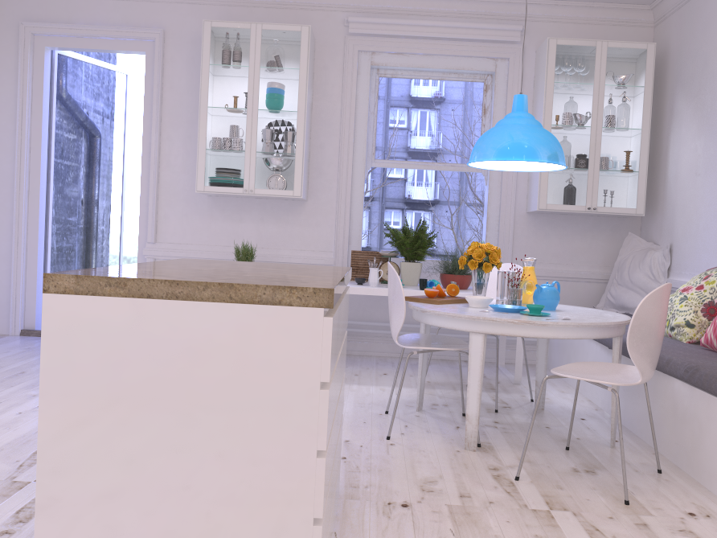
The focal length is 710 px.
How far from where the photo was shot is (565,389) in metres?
4.83

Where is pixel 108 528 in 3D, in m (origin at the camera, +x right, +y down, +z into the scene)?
(-0.57, 0.59, 1.63)

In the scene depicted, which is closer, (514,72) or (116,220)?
(514,72)

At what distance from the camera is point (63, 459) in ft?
5.34

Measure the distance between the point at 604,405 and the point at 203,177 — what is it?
3295mm

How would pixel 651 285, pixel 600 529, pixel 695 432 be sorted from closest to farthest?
pixel 600 529
pixel 695 432
pixel 651 285

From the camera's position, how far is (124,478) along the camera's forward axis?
1.62 m

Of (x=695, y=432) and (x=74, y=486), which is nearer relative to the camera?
(x=74, y=486)

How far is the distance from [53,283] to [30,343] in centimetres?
442

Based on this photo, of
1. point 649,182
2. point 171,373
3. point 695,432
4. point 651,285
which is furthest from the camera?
point 649,182

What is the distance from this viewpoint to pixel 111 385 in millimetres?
1616

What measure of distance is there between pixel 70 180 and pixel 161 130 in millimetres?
1112

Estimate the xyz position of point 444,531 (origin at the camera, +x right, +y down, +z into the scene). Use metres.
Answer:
(0.29, 0.87, 2.37)

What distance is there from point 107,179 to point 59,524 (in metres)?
5.54

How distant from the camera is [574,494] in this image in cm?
277

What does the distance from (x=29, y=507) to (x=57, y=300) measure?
3.80 ft

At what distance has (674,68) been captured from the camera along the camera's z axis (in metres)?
5.28

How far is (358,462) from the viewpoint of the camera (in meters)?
3.04

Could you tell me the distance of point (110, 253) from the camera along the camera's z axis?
6818 mm

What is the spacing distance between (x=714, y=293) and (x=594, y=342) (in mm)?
863

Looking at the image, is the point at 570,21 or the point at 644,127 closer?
the point at 644,127

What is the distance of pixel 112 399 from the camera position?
162 centimetres

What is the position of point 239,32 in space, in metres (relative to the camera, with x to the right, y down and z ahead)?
(-0.90, -1.79, 5.41)
